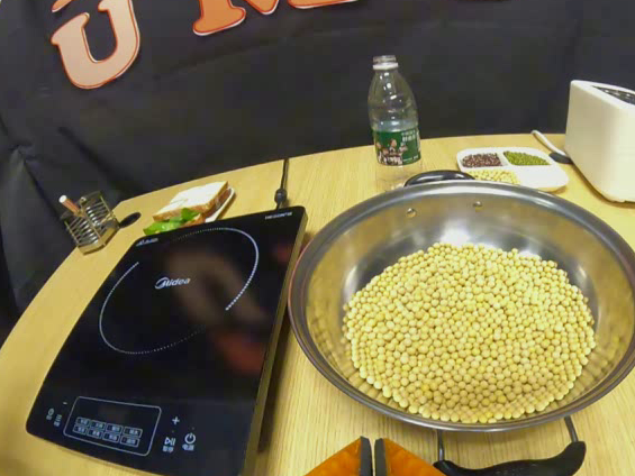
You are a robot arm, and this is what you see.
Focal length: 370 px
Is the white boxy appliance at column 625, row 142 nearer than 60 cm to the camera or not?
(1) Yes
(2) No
1
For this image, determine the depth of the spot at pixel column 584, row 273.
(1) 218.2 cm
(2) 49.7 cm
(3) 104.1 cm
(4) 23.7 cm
4
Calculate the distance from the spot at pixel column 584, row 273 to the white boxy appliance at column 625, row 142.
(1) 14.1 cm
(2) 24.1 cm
2
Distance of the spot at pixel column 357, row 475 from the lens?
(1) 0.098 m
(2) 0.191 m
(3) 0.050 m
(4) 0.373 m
1
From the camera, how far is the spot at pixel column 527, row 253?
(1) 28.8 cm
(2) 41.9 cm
1
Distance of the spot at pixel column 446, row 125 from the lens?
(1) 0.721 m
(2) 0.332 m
1
